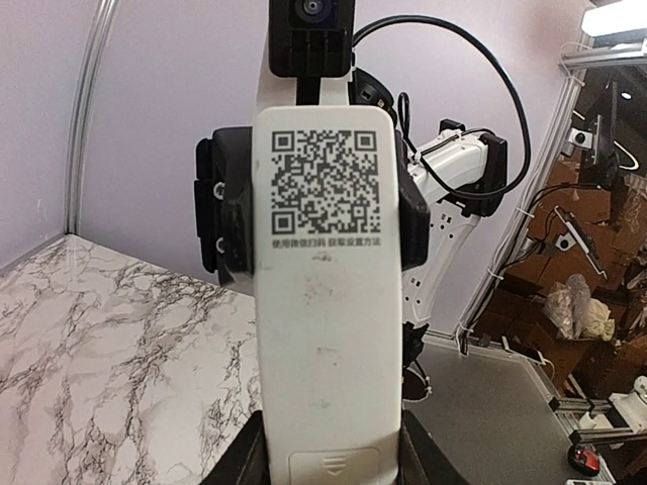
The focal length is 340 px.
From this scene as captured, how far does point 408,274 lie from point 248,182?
1.432 ft

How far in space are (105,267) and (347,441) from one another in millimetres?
708

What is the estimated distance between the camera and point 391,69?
58.8cm

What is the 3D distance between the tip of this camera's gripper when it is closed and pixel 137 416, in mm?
397

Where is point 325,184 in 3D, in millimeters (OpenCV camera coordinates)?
(-1, -15, 79)

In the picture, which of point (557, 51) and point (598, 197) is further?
point (598, 197)

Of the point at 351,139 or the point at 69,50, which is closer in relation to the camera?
the point at 351,139

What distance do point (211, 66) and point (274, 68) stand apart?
0.603 m

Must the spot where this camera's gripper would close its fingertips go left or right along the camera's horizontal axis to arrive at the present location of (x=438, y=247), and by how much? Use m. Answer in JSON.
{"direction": "right", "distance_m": 0.151}

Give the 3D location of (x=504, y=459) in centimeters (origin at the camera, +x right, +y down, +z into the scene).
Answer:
(30.5, 36.6, 46.4)

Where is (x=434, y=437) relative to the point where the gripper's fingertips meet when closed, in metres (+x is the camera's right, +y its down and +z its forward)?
(0.171, 0.256, 0.395)

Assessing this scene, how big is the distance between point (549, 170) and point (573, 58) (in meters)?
0.260

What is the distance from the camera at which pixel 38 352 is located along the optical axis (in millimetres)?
360

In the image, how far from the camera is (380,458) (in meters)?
0.079

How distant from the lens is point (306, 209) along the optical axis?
0.079 metres

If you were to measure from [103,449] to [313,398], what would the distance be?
394 millimetres

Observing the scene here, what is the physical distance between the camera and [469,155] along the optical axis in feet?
1.193

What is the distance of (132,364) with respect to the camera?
43.0cm

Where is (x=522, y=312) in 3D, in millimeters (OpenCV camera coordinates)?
(1325, 435, 2075)

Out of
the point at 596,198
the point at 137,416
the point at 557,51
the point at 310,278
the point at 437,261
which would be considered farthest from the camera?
the point at 596,198

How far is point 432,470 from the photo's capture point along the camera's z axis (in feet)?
0.197

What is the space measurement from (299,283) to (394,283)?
0.023m

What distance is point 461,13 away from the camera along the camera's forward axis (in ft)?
1.763

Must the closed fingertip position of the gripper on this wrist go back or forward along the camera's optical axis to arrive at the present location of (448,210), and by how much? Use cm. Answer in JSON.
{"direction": "forward", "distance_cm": 35.5}

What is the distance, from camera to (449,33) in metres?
0.555

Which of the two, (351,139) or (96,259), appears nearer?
(351,139)

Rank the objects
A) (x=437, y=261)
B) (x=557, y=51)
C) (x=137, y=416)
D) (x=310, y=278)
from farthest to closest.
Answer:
1. (x=557, y=51)
2. (x=437, y=261)
3. (x=137, y=416)
4. (x=310, y=278)
